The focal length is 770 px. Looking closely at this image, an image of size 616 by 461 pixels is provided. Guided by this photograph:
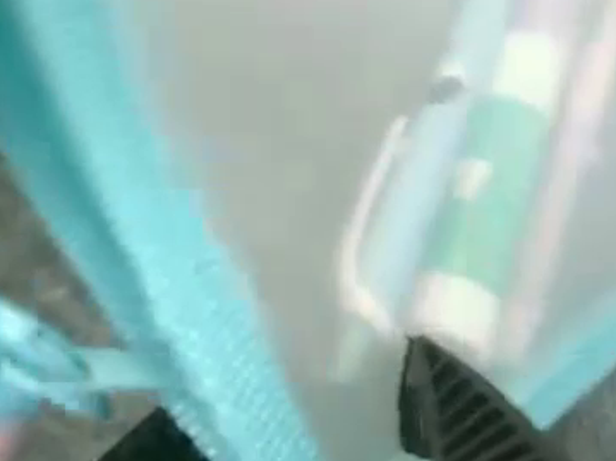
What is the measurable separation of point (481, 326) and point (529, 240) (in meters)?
0.026

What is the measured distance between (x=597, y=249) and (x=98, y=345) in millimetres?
127

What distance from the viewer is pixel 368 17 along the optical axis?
0.192 m

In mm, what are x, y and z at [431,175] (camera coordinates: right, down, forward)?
(30, -13, 187)

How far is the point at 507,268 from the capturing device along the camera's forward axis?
18.7 centimetres

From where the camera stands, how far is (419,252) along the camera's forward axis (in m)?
0.182

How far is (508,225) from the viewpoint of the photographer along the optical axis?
0.189m

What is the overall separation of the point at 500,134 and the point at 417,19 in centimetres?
3.6

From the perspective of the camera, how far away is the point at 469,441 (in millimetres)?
104

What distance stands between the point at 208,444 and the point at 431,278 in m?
0.090

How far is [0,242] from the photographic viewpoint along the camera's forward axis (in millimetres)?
190

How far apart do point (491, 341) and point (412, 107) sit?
0.200 feet

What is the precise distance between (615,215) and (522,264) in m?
0.034

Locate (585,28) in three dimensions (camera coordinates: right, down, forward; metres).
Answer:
(0.077, -0.056, 0.209)

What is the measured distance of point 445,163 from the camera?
0.620 ft

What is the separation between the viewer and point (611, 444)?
20.9cm

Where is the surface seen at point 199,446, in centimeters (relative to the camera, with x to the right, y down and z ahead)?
(-1.4, 2.8, 10.3)

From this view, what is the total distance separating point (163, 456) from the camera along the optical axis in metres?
0.101
